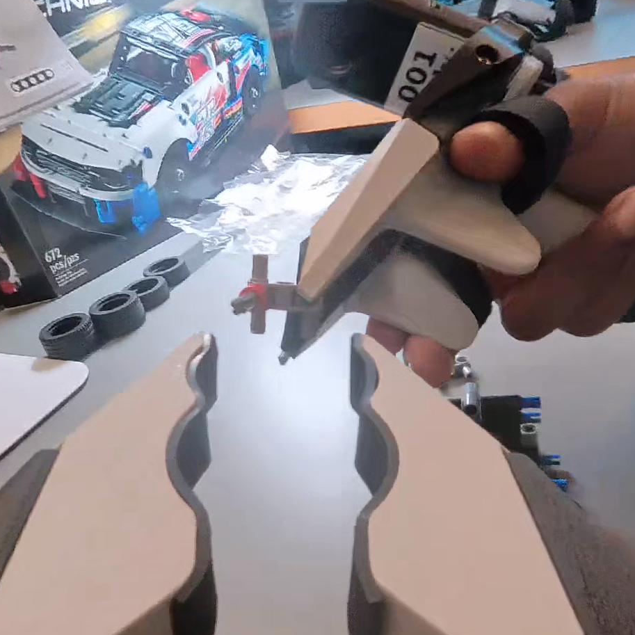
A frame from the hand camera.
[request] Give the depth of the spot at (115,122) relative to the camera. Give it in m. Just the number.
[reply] 0.588
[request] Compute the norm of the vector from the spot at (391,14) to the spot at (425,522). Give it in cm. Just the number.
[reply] 23.5
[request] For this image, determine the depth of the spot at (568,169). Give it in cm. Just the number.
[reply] 22.5
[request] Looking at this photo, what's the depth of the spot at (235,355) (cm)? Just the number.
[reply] 39.5
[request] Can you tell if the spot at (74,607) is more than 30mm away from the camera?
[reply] yes
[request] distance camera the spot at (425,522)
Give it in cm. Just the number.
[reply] 7.9
